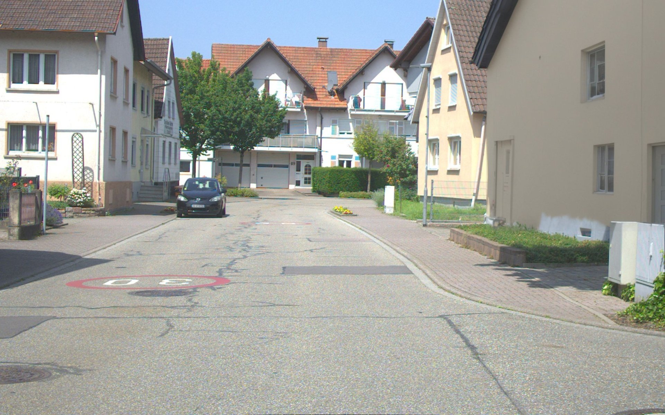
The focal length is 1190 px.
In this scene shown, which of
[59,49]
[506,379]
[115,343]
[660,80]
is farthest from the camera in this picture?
[59,49]

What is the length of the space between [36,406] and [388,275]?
10894mm

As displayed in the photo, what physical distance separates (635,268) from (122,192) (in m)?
30.0

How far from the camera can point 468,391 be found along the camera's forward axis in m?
8.52

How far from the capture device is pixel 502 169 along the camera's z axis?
1916 inches

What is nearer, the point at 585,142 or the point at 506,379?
the point at 506,379

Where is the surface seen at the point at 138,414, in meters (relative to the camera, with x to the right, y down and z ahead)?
(-1.24, 1.36, 7.71)

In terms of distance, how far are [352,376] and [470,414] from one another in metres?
1.54

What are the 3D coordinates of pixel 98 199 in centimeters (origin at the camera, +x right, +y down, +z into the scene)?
(-780, -13, 4000)

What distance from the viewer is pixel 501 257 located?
21.7m

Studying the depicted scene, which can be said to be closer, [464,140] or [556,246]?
[556,246]

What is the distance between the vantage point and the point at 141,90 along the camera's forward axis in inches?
1883

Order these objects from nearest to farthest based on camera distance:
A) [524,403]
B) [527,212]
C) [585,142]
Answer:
1. [524,403]
2. [585,142]
3. [527,212]

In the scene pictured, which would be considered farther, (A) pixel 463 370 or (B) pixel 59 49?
(B) pixel 59 49

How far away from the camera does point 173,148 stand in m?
64.0

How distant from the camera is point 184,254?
2334cm

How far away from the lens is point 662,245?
45.0 feet

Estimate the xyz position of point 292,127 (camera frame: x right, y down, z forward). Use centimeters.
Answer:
(-231, -464, 7260)

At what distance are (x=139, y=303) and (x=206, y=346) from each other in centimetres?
398

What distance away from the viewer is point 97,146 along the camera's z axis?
4099 cm

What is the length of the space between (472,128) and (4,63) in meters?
19.5

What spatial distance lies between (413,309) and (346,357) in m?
3.82

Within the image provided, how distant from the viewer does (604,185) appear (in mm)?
23773
